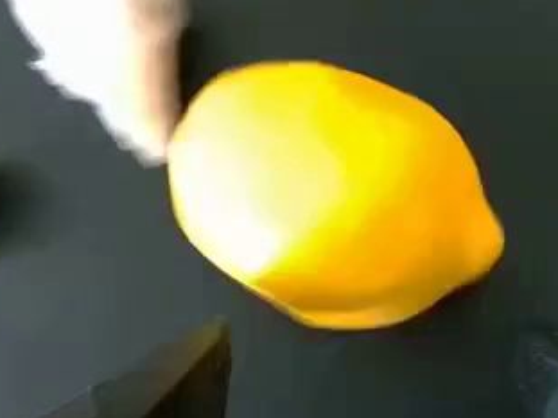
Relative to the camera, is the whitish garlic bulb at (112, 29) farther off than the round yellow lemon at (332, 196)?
Yes.

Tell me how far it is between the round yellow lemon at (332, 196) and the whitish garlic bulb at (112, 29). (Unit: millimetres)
Approx. 92 millimetres.

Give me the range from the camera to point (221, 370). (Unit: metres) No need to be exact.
Approx. 0.10 metres.

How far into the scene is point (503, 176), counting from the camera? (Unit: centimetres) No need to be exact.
Approx. 14 centimetres.

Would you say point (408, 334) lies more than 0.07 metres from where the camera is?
Yes.

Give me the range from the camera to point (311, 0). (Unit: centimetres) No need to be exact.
Approx. 17 centimetres.

